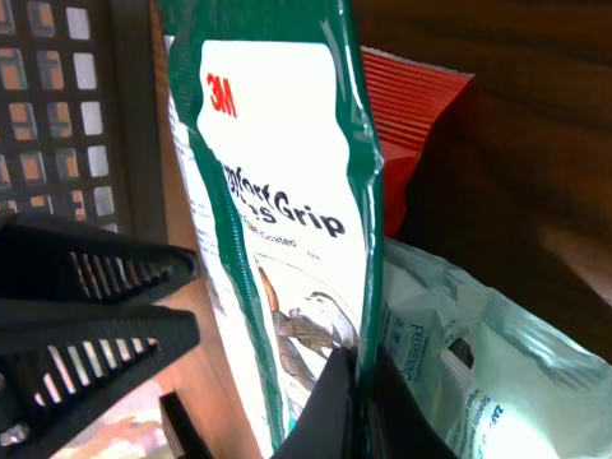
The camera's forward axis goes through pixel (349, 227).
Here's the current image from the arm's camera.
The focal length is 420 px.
[request] Using camera axes x right, y up, z backward, what displacement in cm would take the gripper's fingertips to the pale green tissue pack?
[reply] (4.3, -0.4, 0.3)
[request] Please provide the x, y, z coordinates, in cm, of the red packet in a frame centered at the closed fingertips of the gripper and aligned with the camera (x right, y up, z backward).
[reply] (1.9, 7.5, -2.4)
